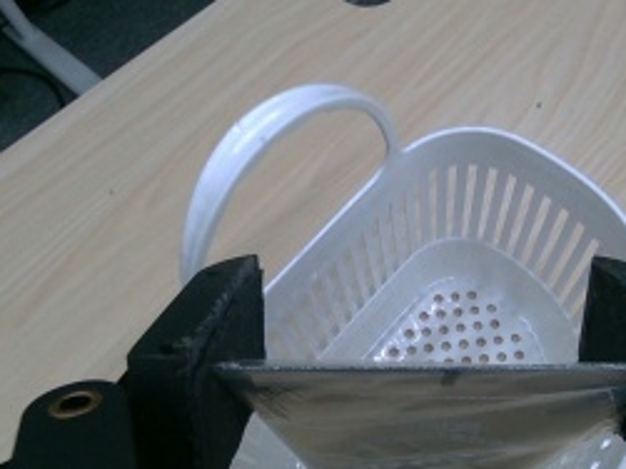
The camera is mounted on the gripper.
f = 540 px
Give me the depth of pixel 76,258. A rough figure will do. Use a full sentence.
Pixel 76,258 has a depth from the camera of 33 cm.

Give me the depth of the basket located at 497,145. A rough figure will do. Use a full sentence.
The basket located at 497,145 has a depth from the camera of 20 cm.

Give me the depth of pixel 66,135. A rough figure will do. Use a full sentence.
Pixel 66,135 has a depth from the camera of 38 cm.

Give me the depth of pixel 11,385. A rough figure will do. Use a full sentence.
Pixel 11,385 has a depth from the camera of 29 cm.

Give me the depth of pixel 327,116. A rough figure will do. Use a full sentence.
Pixel 327,116 has a depth from the camera of 35 cm.

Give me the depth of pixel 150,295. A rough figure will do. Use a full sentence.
Pixel 150,295 has a depth from the camera of 30 cm.

